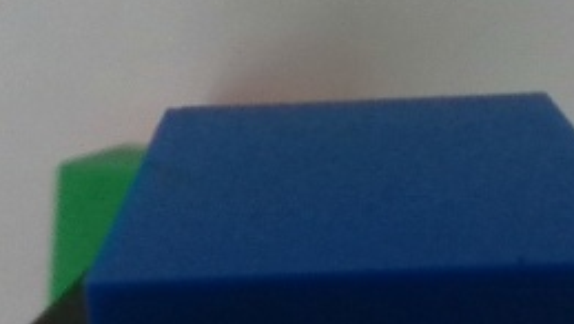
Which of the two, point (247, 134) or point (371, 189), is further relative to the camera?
point (247, 134)

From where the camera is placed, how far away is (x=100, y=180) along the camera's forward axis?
23.5 cm

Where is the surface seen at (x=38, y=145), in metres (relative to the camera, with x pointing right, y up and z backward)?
(-0.074, 0.005, -0.300)

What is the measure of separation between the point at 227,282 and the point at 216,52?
21.0 cm

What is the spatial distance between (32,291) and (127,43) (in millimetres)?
78

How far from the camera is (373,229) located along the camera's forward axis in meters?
0.103

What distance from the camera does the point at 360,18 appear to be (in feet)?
0.961

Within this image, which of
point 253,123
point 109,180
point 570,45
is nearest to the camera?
point 253,123

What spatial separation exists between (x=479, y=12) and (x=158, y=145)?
6.91 inches

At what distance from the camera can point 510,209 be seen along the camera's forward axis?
109 mm

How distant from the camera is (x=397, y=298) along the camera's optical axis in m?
0.092

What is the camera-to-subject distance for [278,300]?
0.298 feet

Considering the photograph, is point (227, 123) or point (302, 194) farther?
point (227, 123)

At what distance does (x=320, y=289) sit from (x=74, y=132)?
0.720ft

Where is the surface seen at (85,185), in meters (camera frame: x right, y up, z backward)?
(-0.047, -0.005, -0.237)

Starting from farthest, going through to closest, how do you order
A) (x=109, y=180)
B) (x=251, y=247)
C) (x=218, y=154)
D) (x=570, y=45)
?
(x=570, y=45), (x=109, y=180), (x=218, y=154), (x=251, y=247)

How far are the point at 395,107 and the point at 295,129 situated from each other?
24 millimetres

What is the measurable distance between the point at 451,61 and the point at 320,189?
0.595 feet

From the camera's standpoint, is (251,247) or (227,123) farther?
(227,123)

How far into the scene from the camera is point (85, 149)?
0.982 feet

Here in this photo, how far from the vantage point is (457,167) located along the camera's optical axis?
0.125 m

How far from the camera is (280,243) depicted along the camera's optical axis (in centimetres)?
9.9

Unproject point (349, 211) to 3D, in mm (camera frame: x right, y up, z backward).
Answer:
(7, -5, -109)
